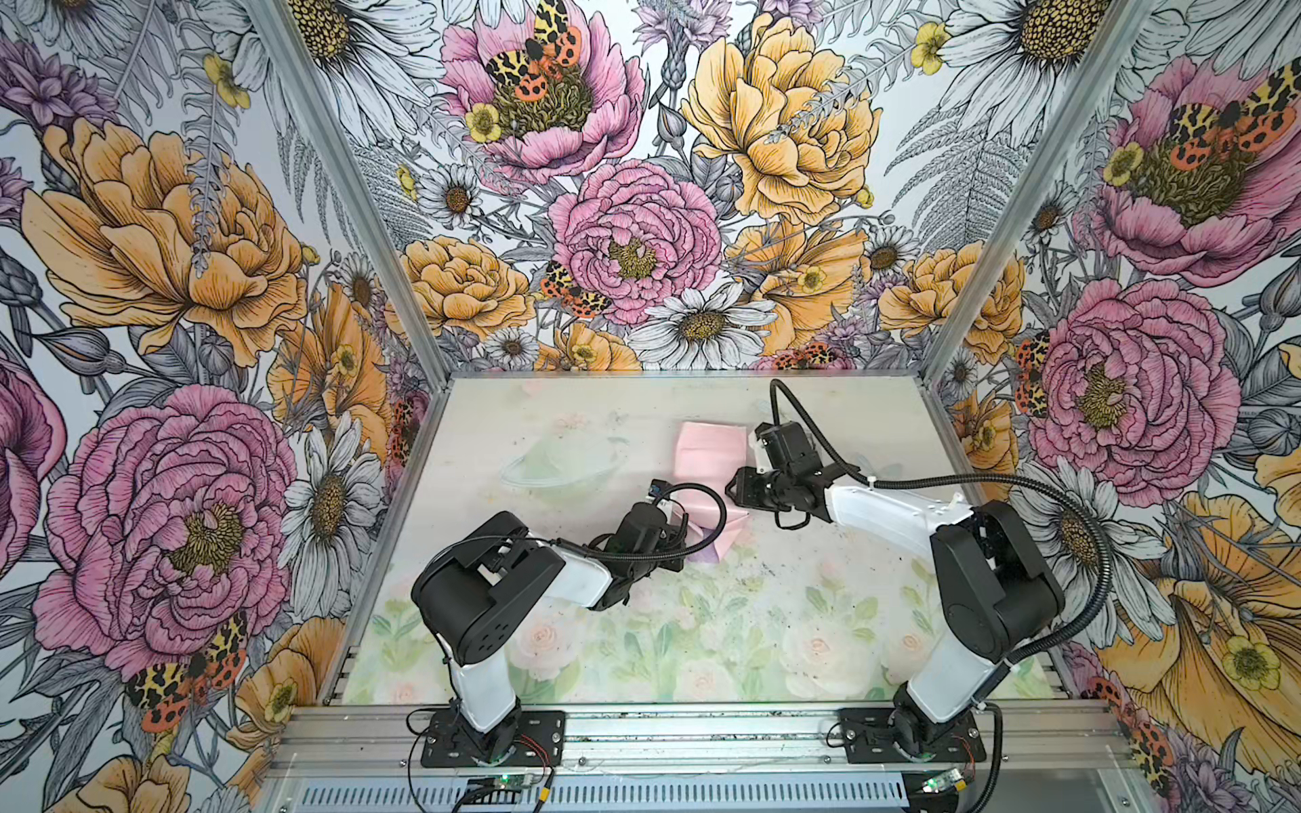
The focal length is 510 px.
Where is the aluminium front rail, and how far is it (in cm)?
(309, 741), 76.5 cm
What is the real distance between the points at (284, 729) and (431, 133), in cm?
96.4
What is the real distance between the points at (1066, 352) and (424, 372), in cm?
130.1
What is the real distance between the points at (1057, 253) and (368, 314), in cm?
126.3
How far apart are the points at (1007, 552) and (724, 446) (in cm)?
55.4
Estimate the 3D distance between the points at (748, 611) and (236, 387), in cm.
82.5
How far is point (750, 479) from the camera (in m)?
0.855
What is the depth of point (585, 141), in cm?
88.7
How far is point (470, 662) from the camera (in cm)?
47.9
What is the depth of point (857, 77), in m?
0.820
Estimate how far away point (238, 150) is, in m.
0.685
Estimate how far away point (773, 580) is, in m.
0.916
